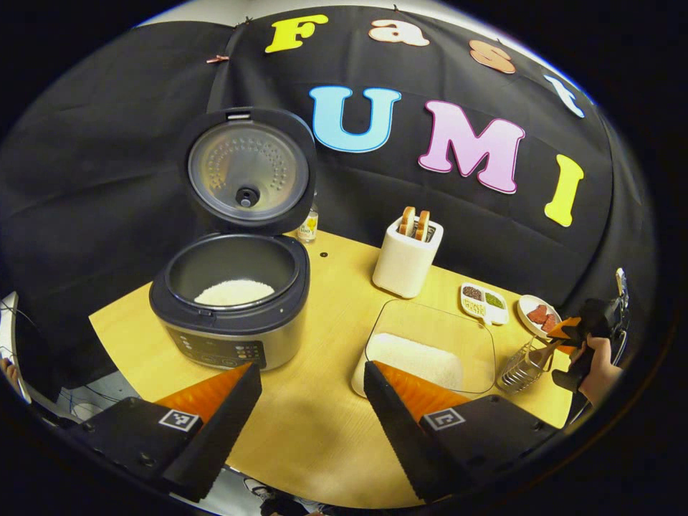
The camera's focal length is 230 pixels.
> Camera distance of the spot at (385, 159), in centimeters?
69 centimeters.
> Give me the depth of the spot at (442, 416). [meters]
0.07 meters.
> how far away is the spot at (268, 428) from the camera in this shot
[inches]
9 inches.
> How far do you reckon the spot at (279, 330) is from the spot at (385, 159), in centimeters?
68 centimeters.
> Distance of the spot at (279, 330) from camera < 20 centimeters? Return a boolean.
False
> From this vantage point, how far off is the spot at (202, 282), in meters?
0.36 meters.
